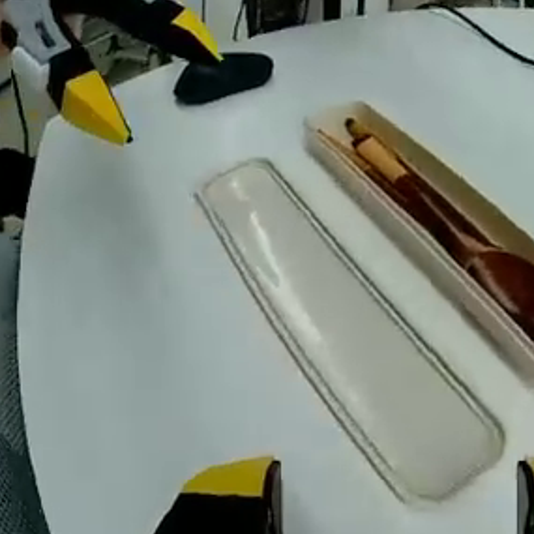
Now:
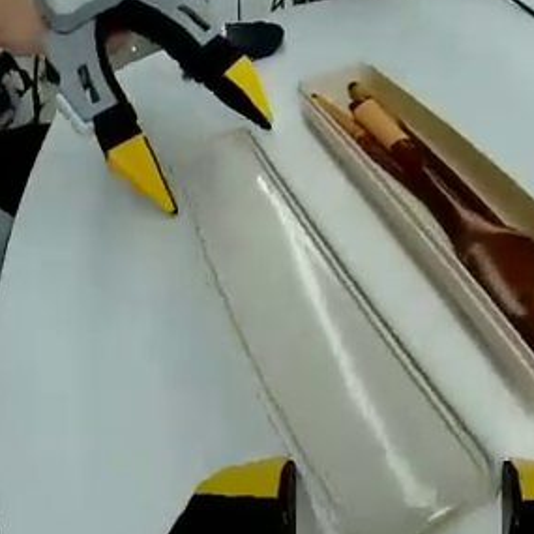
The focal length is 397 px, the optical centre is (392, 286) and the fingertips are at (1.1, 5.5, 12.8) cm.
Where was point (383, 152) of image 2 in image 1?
[388, 184]
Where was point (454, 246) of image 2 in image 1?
[454, 259]
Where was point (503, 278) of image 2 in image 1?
[497, 285]
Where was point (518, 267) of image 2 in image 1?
[507, 276]
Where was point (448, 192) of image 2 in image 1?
[445, 217]
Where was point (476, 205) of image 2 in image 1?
[469, 228]
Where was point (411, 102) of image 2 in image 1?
[405, 139]
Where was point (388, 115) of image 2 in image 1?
[389, 152]
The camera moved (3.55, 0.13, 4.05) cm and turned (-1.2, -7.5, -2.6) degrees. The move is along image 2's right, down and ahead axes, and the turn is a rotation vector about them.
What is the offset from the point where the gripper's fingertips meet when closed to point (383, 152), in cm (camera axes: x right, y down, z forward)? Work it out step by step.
Match in image 1: (388, 184)
Lens distortion: small
Corrected for the turn = (388, 184) rotated by (1.2, 7.5, 2.6) degrees = (445, 175)
Shift in x = 445 - 383 = 62 px
Pixels from centre = 445 - 392 = 53 px
Depth = (focal length * move right - pixels from centre * move ahead) / shift = (397 * 3.55 - 53 * 4.05) / 62 = (1409.35 - 214.65) / 62 = 1194.7 / 62 = 19.3 cm
Right of the camera: about -0.5 cm
Down from the camera: about -6.8 cm
From the fingertips = (right, down, depth) - fingertips = (-0.5, -6.8, 19.3) - (1.1, 5.5, 12.8) = (-1.6, -12.3, 6.5) cm
Between the fingers? no
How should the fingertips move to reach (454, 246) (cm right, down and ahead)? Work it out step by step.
Match in image 1: (454, 259)
Lens distortion: small
Corrected for the turn = (454, 259) rotated by (1.2, 7.5, 2.6) degrees = (510, 254)
Shift in x = 510 - 454 = 56 px
Pixels from centre = 510 - 392 = 118 px
Depth = (focal length * move right - pixels from centre * move ahead) / shift = (397 * 3.55 - 118 * 4.05) / 56 = (1409.35 - 477.9) / 56 = 931.45 / 56 = 16.6 cm
Right of the camera = (x - centre x) * depth / focal length = (454 - 392) * 16.6 / 397 = 2.6 cm
Down from the camera = (y - centre y) * depth / focal length = (246 - 286) * 16.6 / 397 = -1.7 cm
From the fingertips = (right, down, depth) - fingertips = (2.6, -1.7, 16.6) - (1.1, 5.5, 12.8) = (1.5, -7.2, 3.8) cm
Between the fingers? no
